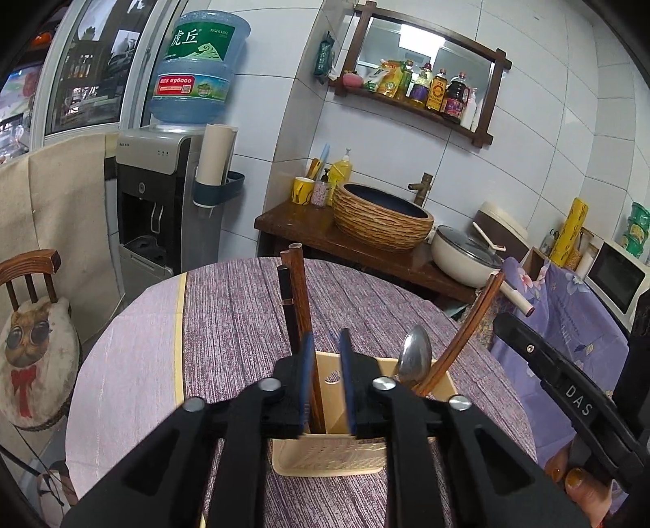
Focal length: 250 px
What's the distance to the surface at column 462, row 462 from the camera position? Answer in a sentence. The estimated depth of the surface at column 462, row 462 from the camera is 38 mm.
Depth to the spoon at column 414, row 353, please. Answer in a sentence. Along the camera's viewing axis, the spoon at column 414, row 353 is 196 mm out.
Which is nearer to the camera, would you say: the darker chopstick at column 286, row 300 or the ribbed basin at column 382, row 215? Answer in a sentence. The nearer to the camera, of the darker chopstick at column 286, row 300 and the ribbed basin at column 382, row 215, is the darker chopstick.
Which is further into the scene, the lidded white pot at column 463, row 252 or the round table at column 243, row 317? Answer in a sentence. Of the lidded white pot at column 463, row 252 and the round table at column 243, row 317, the more remote from the camera is the lidded white pot.
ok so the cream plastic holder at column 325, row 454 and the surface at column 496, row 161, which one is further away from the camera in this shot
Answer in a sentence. Between the cream plastic holder at column 325, row 454 and the surface at column 496, row 161, the greater distance from the camera belongs to the surface at column 496, row 161.
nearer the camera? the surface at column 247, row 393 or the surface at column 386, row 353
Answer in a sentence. Between the surface at column 247, row 393 and the surface at column 386, row 353, the one closer to the camera is the surface at column 247, row 393.
